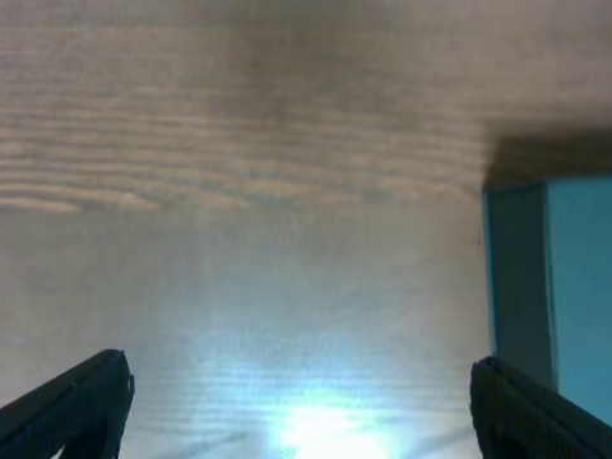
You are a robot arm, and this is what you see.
<question>Is pixel [112, 397] nearer to the camera than pixel [40, 184], or the other way round?</question>
<answer>pixel [112, 397]</answer>
<question>How far is pixel [143, 191] from me, looking through this camera? Use centimeters.</question>
<answer>32.0 cm</answer>
<question>If I'm looking through this camera, how far away is pixel [172, 179]? Use centimeters.</question>
<answer>32.1 cm</answer>
<question>Pixel [47, 83] is how far from the camera? Use centimeters.</question>
<answer>31.4 cm</answer>
<question>I want to know how far pixel [47, 323] is from the camera. Use centimeters.</question>
<answer>31.5 cm</answer>
<question>How long would a straight line from pixel [172, 179] to pixel [112, 397] be? Use centimeters.</question>
<answer>25.3 cm</answer>
